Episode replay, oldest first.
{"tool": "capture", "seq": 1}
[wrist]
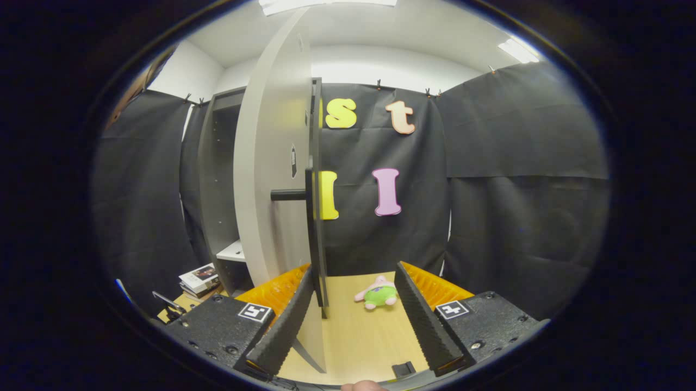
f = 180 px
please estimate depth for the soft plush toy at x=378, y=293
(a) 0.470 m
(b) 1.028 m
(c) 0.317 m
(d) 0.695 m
(a) 0.470 m
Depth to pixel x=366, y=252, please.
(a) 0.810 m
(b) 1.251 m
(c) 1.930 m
(a) 0.810 m
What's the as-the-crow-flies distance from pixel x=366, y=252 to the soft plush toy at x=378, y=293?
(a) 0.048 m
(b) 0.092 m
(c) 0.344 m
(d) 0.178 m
(c) 0.344 m
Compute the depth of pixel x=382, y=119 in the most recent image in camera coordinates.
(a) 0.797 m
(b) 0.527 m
(a) 0.797 m
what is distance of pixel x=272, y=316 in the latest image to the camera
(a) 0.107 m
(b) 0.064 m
(b) 0.064 m
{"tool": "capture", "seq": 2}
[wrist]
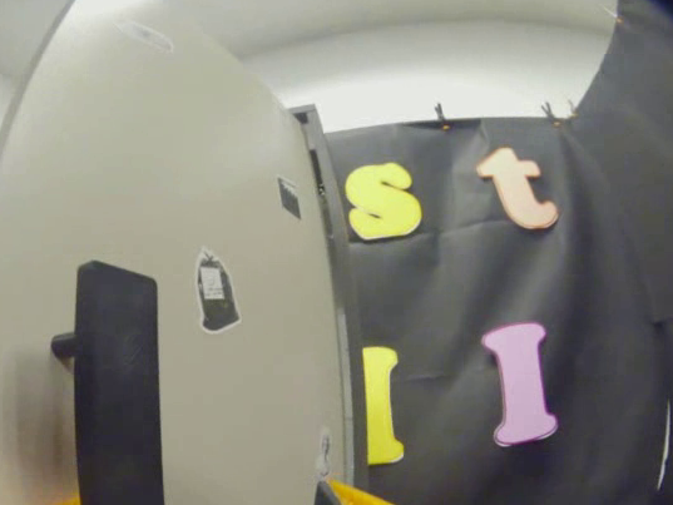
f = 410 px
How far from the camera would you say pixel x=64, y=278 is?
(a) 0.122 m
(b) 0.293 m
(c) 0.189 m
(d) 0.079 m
(a) 0.122 m
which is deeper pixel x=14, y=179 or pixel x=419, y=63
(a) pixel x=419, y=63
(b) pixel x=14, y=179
(a) pixel x=419, y=63
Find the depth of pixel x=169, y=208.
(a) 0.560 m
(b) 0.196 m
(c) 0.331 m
(b) 0.196 m
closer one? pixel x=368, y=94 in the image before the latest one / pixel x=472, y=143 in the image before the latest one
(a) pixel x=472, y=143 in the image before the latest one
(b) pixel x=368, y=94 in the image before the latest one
(a) pixel x=472, y=143 in the image before the latest one
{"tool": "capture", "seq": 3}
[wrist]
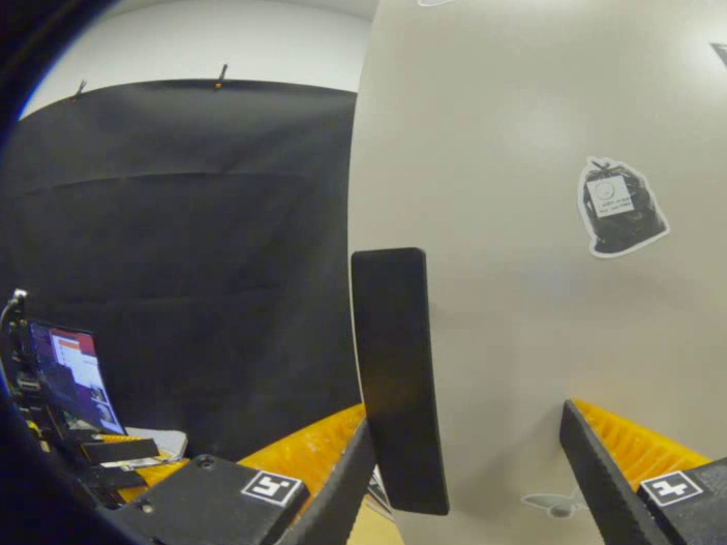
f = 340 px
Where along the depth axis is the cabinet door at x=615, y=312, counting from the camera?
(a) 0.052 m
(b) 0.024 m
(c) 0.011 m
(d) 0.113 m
(d) 0.113 m
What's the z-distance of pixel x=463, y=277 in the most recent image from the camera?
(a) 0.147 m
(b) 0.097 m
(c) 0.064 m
(a) 0.147 m
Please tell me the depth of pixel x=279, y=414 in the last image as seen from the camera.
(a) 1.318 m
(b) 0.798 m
(b) 0.798 m
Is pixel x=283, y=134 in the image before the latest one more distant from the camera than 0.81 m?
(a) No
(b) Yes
(a) No
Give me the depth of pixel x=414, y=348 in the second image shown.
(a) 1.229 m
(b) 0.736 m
(b) 0.736 m
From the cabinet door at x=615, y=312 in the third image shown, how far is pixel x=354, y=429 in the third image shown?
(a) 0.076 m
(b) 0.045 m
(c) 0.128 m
(c) 0.128 m
